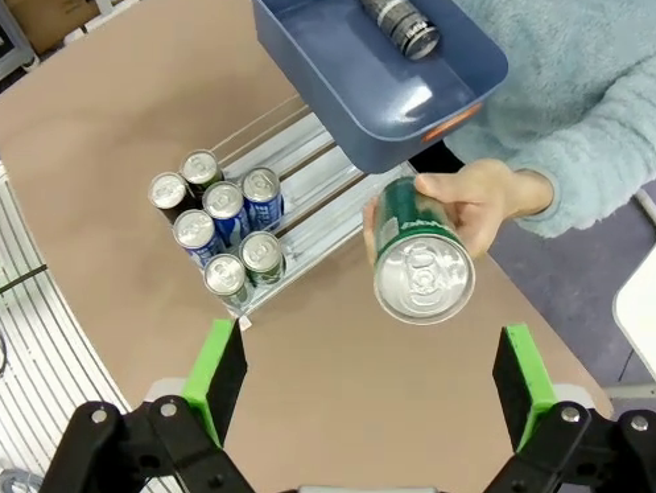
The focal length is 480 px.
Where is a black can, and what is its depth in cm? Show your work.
Pixel: (399, 20)
Edge pixels: (381, 31), (410, 3)
Apparent size = sqrt((410 - 381)^2 + (31 - 3)^2) = 40 px
Real size ≈ 4.9 cm
Distance = focal length * real size / apparent size = 480 * 4.9 / 40 = 58.8 cm
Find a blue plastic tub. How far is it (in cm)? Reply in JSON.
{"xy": [384, 106], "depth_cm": 55.4}
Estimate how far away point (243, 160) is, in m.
0.763
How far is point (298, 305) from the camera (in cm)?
69.8
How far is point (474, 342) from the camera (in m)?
0.709
